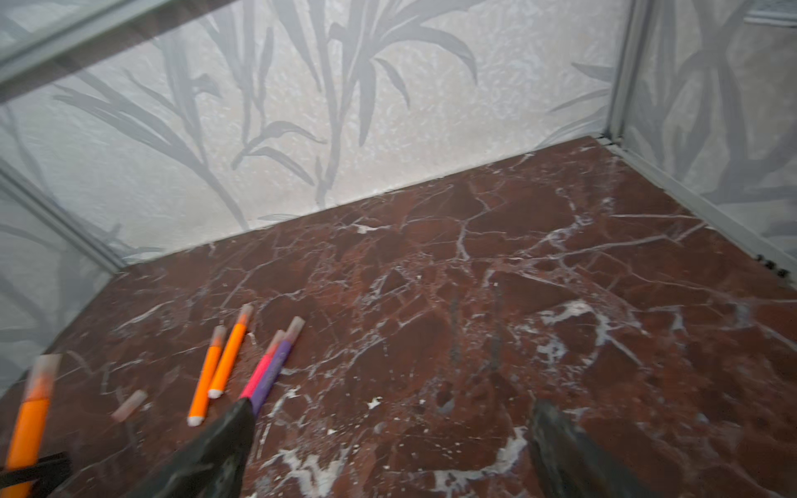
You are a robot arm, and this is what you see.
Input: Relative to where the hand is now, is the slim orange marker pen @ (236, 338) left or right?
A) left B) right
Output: A)
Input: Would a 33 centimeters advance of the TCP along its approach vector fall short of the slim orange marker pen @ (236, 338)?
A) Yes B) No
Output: B)
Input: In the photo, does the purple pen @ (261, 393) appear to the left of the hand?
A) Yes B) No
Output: A)
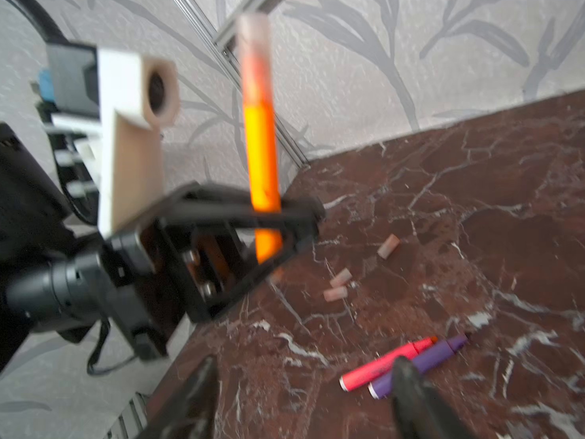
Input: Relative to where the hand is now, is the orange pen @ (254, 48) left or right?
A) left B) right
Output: A)
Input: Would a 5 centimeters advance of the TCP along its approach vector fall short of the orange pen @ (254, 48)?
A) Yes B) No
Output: A)
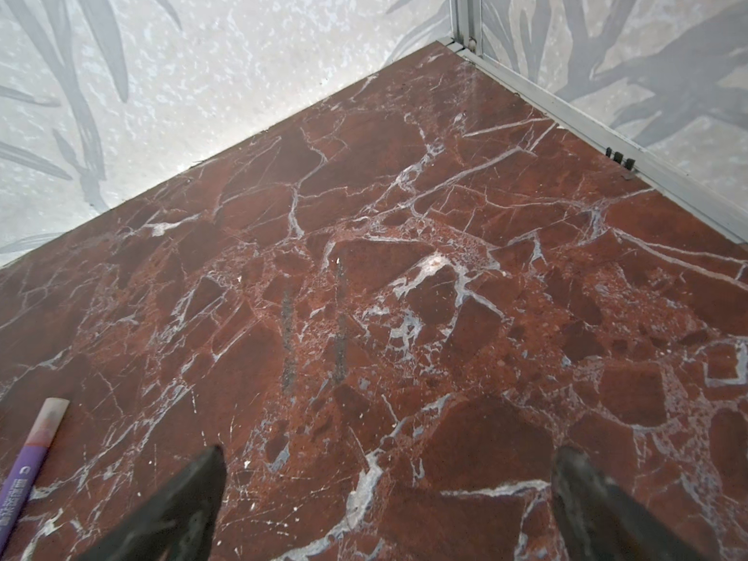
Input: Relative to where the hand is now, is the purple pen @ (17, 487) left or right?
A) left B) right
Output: A)
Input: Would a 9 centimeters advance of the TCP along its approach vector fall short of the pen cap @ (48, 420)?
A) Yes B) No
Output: A)
